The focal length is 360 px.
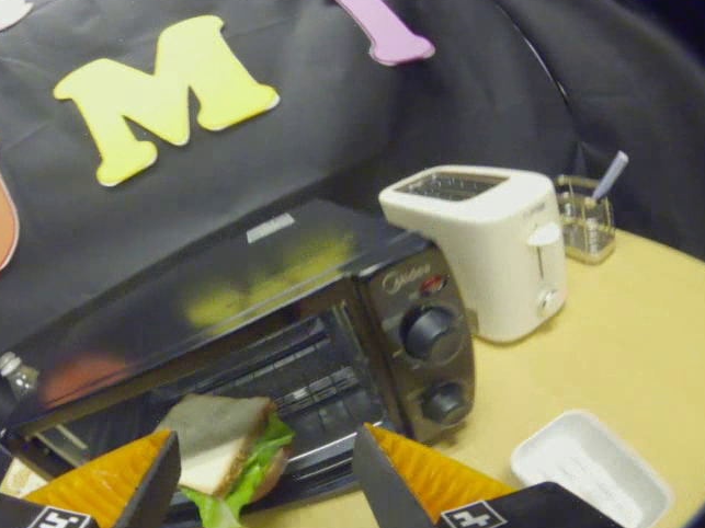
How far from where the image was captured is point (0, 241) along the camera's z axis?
38.5cm

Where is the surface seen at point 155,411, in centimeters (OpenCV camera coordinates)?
(-19.1, 16.9, 28.2)

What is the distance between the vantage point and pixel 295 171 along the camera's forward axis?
0.56 m

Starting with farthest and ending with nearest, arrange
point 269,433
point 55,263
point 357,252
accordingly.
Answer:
point 55,263, point 269,433, point 357,252

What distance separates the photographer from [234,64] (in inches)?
19.65

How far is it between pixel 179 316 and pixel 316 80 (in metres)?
0.53

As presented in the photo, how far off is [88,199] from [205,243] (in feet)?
0.74

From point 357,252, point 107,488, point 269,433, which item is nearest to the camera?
point 107,488

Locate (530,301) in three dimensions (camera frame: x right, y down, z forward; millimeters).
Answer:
(175, 35, 307)

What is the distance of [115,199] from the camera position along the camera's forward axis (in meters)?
0.47

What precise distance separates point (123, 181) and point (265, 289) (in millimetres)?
455

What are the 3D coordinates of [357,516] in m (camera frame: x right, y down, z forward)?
(0.022, 0.215, 0.205)

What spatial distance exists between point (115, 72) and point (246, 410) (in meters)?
0.65

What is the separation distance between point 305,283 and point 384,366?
7.5cm

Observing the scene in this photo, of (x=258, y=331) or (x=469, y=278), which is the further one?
(x=469, y=278)

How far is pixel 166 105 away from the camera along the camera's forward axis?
48.0 centimetres

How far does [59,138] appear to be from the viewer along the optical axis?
41.1 centimetres

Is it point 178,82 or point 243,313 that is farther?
point 178,82

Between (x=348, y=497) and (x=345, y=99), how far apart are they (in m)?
0.63

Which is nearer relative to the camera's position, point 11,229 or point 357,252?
point 357,252

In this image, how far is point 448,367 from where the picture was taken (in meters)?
0.22

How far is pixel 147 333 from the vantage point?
0.20 m

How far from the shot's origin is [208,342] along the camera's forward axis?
159 mm
